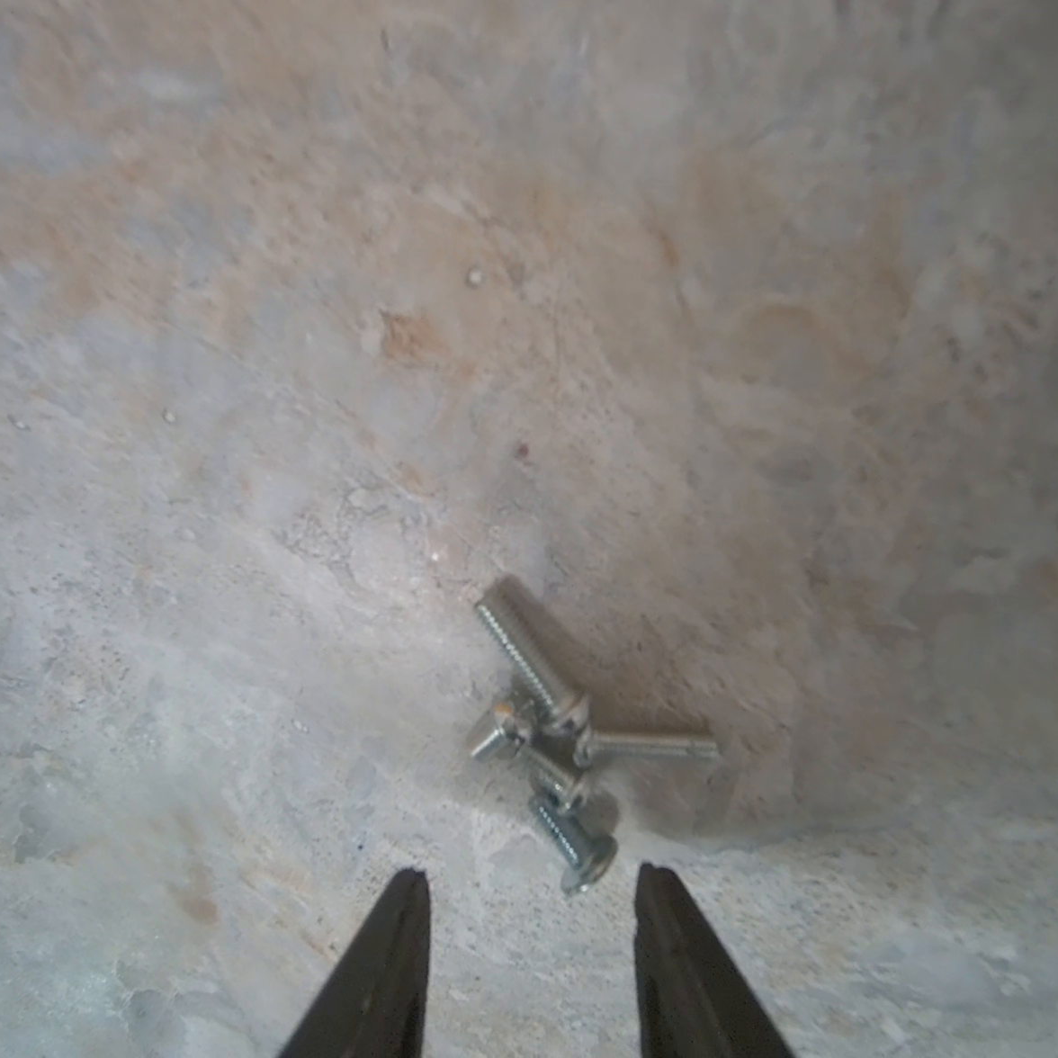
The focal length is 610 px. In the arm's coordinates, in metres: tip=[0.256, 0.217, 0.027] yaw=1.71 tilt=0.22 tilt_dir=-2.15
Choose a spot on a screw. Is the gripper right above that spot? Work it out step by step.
Screw: at (560, 703)
Spot straight below the gripper: (550, 821)
Offset right in the picture ≈ 0.001 m
Offset up in the picture ≈ 0.025 m
Picture right, in the arm's axes = (cos(yaw), sin(yaw)) = (cos(1.71), sin(1.71)) = (-0.139, 0.990)
Picture up, in the arm's axes = (-sin(yaw), cos(yaw)) = (-0.990, -0.139)
Move = offset right * picture right + offset up * picture up = 0.001 * (-0.139, 0.990) + 0.025 * (-0.990, -0.139) = (-0.025, -0.002) m
Target = tip + move = (0.256, 0.217) + (-0.025, -0.002) = (0.231, 0.215) m
Length of the move = sqrt((-0.025)^2 + (-0.002)^2) = 0.025 m
Lined up (within 0.02 m)? 0.025 >= 0.02, so no
